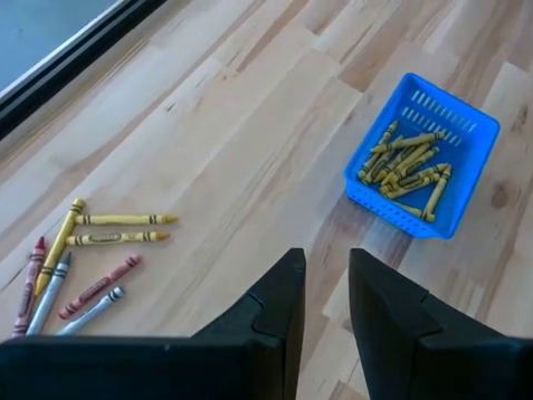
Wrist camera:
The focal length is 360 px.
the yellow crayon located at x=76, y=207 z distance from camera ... 34.3 centimeters
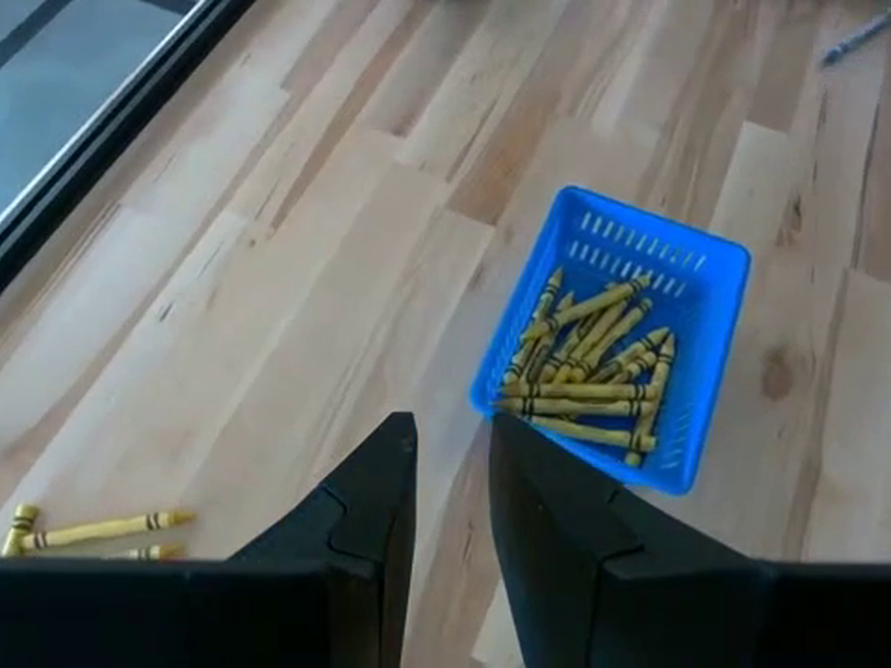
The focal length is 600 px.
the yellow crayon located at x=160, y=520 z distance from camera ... 32.9 centimeters
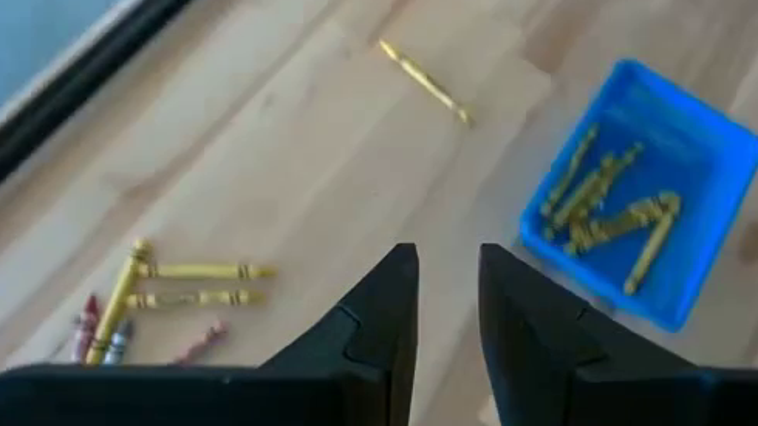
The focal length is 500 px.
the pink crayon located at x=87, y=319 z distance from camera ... 32.6 centimeters
